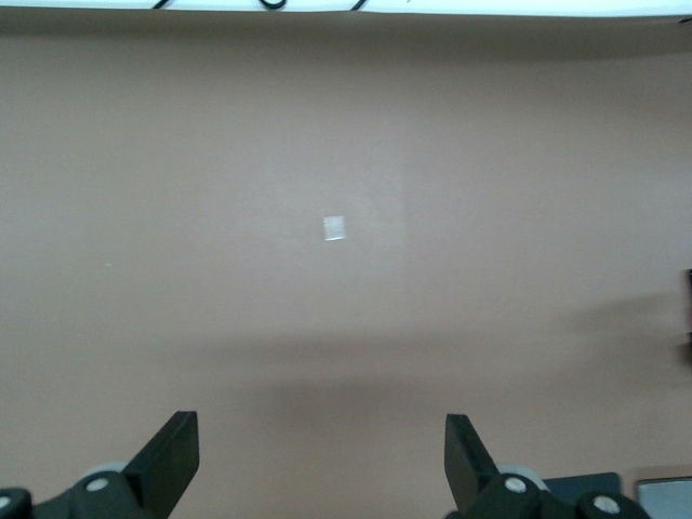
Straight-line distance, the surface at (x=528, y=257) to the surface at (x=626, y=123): 22 centimetres.
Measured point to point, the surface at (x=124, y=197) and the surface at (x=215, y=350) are 23 centimetres apart.
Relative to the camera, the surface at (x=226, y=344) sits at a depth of 54 centimetres.
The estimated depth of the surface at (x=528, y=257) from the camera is 55 centimetres.
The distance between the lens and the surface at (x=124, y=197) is 53 centimetres.
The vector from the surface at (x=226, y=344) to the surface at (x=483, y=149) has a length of 42 centimetres.
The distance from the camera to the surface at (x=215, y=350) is 54 centimetres.
